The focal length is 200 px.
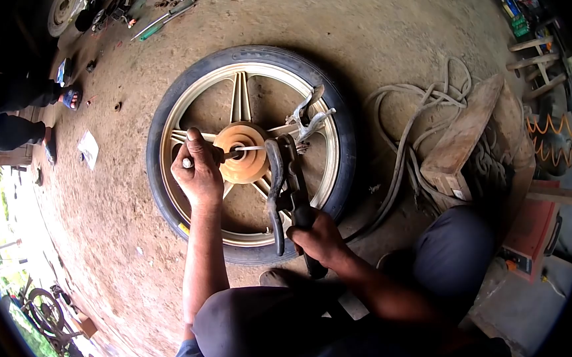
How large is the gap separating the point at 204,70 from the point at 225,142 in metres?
0.216

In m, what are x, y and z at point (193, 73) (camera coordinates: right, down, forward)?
(-0.252, -0.283, 0.460)

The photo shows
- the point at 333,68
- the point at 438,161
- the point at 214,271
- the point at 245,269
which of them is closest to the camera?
the point at 214,271

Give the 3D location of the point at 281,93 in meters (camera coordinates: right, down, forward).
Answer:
(-0.012, -0.233, 0.529)

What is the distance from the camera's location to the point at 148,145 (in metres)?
0.480

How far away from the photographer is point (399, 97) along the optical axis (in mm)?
518

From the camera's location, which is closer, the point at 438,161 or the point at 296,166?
the point at 296,166

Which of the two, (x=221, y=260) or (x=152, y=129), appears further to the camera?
(x=152, y=129)

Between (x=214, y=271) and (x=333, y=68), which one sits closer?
(x=214, y=271)

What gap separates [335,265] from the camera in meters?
0.312

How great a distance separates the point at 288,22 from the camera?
0.507 metres

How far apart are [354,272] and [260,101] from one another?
469mm

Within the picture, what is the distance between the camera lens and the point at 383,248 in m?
0.563

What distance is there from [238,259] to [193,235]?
23.5 centimetres

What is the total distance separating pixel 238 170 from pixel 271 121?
0.164m

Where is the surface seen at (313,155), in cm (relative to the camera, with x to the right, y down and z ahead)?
(7.3, -6.1, 53.6)

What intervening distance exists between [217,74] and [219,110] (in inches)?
4.20

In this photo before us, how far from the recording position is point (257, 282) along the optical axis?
22.66 inches

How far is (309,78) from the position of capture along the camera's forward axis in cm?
45.3

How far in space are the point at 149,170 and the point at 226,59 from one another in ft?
1.229

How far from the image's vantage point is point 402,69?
0.513 metres

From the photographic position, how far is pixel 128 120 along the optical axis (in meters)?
0.555

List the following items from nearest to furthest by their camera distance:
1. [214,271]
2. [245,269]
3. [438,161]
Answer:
[214,271]
[438,161]
[245,269]
